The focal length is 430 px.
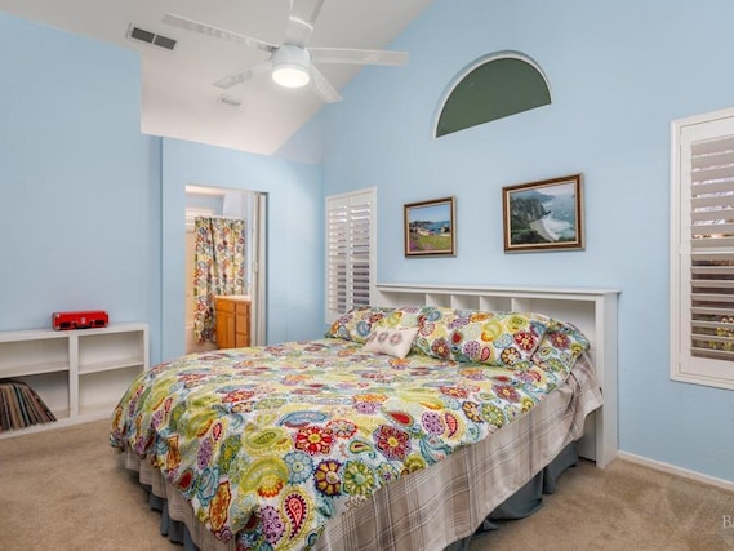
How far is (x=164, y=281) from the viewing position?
3884mm

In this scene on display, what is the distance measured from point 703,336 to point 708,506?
0.83 m

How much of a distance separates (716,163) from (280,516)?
2.60 metres

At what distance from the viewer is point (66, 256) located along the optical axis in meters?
3.45

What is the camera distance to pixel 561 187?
2.80 meters

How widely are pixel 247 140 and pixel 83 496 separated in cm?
416

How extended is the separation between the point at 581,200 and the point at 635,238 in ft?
1.29

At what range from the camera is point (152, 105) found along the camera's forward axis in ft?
14.8

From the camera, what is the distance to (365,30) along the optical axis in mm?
3852

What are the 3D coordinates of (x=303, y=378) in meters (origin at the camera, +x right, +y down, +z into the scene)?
(-0.30, 0.50, 2.11)

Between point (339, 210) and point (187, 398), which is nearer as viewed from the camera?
point (187, 398)

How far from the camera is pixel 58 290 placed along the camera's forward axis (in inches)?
134

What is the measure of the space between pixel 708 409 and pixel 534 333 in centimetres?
97

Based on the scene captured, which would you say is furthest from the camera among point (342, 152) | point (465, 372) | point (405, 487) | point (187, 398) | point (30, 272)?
point (342, 152)

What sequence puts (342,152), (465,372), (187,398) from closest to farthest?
(187,398)
(465,372)
(342,152)

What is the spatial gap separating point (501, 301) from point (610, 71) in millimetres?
1603

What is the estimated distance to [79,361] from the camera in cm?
353

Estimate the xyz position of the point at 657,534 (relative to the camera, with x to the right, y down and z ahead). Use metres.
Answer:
(1.25, 1.12, 1.84)

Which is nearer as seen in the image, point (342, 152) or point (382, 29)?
point (382, 29)

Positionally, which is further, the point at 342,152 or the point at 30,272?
the point at 342,152

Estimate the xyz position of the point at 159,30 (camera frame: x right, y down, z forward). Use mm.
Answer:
(-1634, -1932, 3456)

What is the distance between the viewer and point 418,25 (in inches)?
149

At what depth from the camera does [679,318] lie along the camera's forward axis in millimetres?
2336
